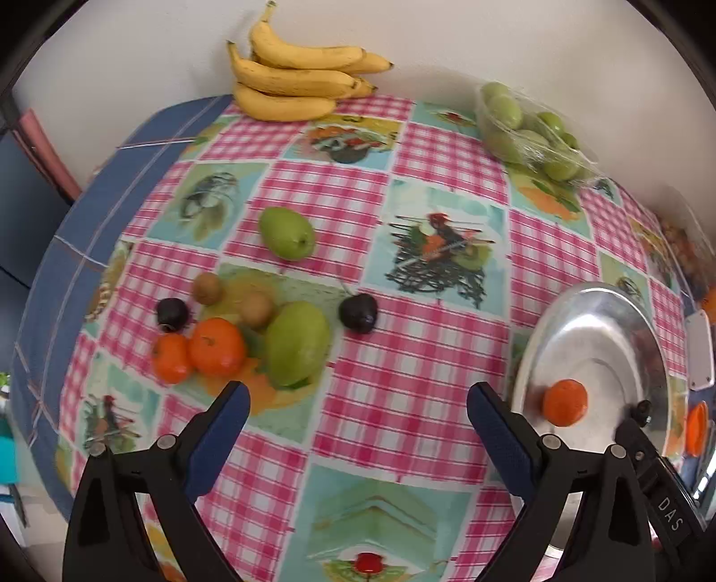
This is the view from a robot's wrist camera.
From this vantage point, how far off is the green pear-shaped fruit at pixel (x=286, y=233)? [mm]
around 188 millimeters
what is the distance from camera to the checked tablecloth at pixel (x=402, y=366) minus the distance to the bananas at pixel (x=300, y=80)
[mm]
around -63 millimeters
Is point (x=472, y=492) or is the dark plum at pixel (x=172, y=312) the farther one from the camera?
the dark plum at pixel (x=172, y=312)
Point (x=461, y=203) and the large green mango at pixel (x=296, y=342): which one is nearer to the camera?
the large green mango at pixel (x=296, y=342)
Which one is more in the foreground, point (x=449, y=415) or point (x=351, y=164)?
point (x=449, y=415)
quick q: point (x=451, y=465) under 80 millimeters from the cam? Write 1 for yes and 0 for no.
0
